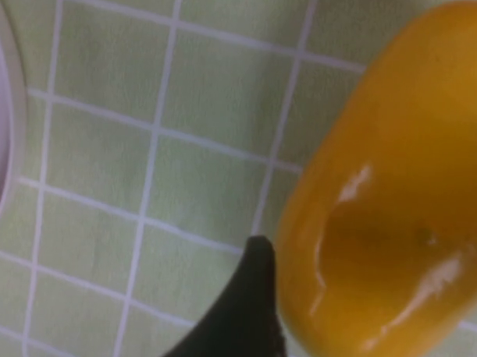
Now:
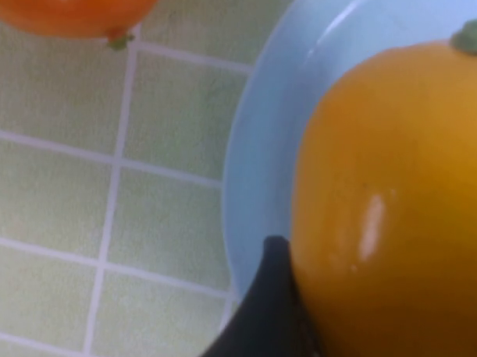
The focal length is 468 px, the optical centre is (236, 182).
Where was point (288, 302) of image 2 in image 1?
on the gripper
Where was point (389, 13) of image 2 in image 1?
out of view
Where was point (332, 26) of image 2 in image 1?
out of view
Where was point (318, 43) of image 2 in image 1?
out of view
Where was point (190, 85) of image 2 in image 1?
out of view
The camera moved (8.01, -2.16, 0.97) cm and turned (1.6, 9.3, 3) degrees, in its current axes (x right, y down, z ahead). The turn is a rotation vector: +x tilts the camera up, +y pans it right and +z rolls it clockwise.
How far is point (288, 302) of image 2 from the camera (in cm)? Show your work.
In image 1: it moves with the camera, so can't triangulate
Estimated depth ≈ 8.1 cm
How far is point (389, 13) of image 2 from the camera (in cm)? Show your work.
In image 1: out of view, so can't triangulate
Estimated depth ≈ 13.8 cm
